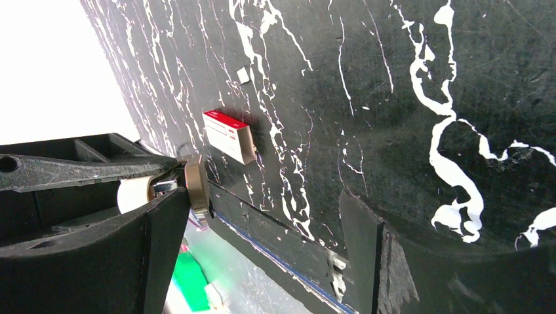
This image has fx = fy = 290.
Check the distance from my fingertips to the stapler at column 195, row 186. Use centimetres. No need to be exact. From the fingertips, the distance to the stapler at column 195, row 186 comes to 4 cm.
